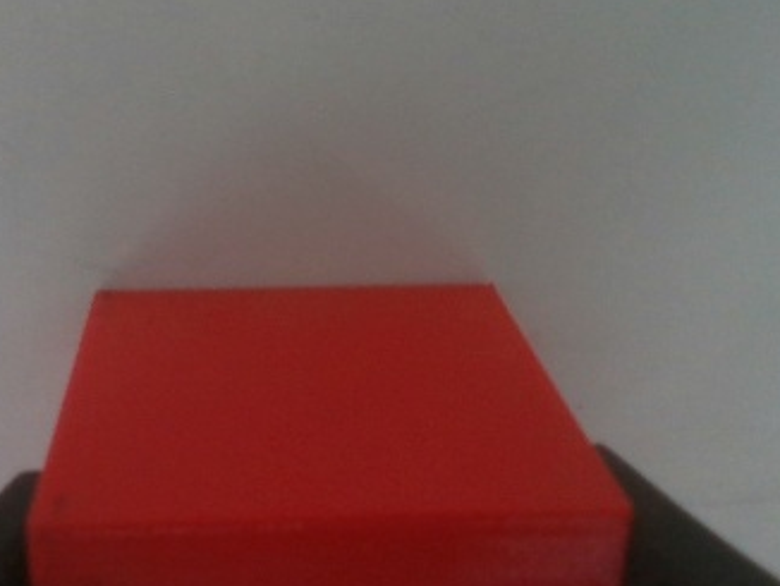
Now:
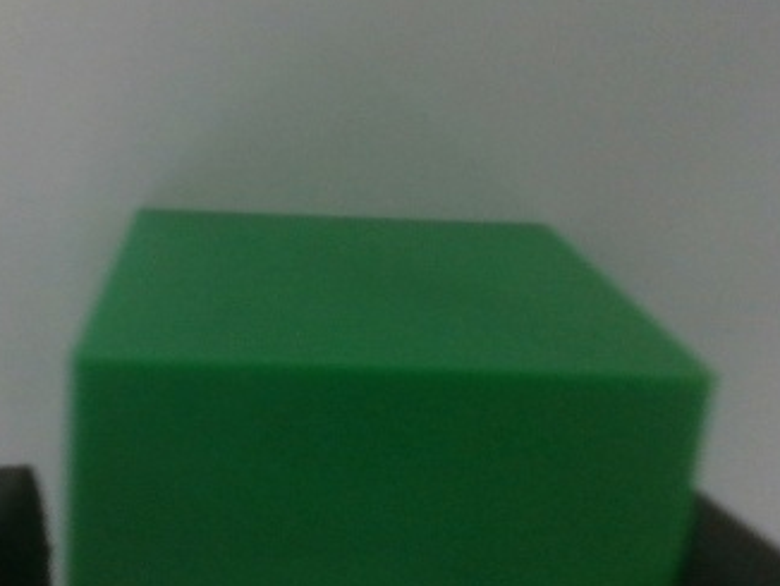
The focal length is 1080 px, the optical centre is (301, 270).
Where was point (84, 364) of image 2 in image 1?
moved
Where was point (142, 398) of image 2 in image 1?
moved
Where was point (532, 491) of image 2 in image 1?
moved
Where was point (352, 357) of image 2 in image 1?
moved
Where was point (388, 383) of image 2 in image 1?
moved
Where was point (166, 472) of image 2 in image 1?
moved
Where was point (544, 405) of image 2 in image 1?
moved
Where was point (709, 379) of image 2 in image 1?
moved
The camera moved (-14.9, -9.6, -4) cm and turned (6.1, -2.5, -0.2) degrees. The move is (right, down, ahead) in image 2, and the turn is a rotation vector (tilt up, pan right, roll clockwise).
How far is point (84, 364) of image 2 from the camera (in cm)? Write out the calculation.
Match in image 1: it moved, so can't triangulate
Depth by eye ≈ 9.1 cm
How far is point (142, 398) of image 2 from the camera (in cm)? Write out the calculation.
Match in image 1: it moved, so can't triangulate
Depth by eye ≈ 9.0 cm
